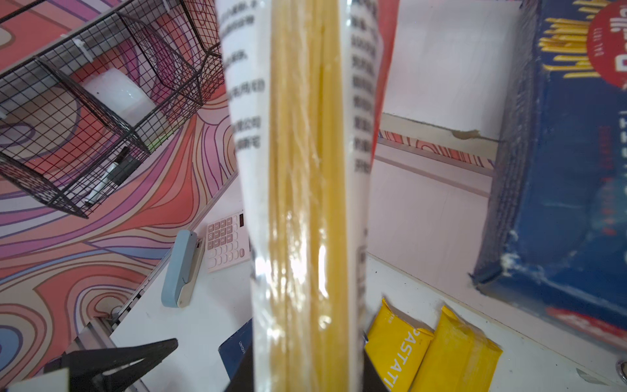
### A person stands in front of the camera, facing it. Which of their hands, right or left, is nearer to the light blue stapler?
Right.

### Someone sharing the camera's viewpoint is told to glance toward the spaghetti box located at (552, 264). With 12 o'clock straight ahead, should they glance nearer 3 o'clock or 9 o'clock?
3 o'clock.

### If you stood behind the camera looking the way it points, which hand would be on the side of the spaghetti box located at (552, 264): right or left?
Right.

